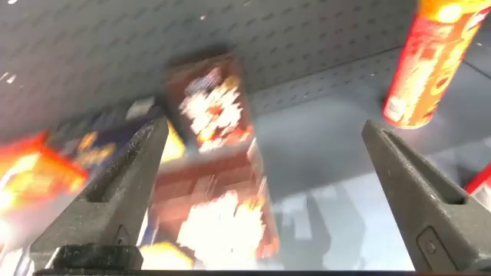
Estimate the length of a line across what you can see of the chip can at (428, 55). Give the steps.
Physical size ≈ 6.8 cm
Endpoints: (406, 43), (456, 70)
Size in pixels = √((456 − 406)² + (70 − 43)²) = 57 px
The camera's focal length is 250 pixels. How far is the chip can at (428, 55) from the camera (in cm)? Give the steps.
Distance = focal length × physical size / size in pixels = 250 × 6.8 / 57 = 29.8 cm
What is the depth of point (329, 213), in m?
0.312
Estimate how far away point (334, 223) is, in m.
0.304
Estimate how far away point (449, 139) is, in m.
0.349
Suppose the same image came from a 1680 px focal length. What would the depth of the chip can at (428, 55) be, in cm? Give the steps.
Distance = focal length × physical size / size in pixels = 1680 × 6.8 / 57 = 200.4 cm
